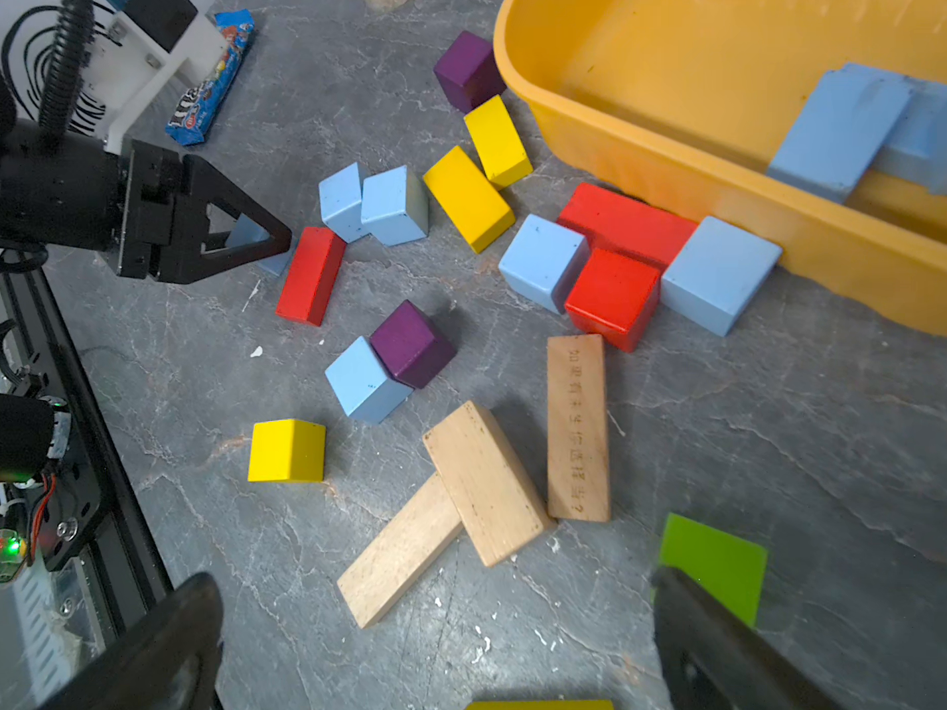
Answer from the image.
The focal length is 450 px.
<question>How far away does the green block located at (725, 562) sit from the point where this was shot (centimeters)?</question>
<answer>14.8 cm</answer>
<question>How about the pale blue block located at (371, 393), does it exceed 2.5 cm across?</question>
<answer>yep</answer>
